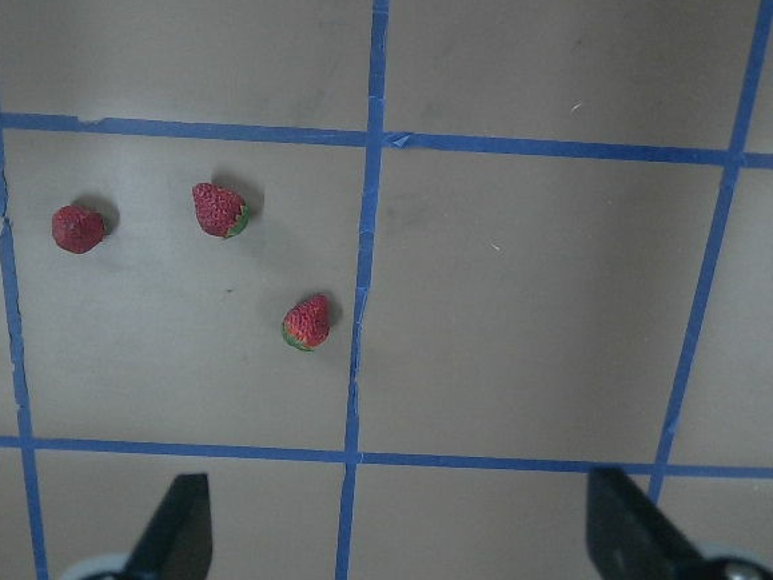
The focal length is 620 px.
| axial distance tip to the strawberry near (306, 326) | 246 millimetres. |
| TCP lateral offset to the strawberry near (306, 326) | 42 millimetres left. |
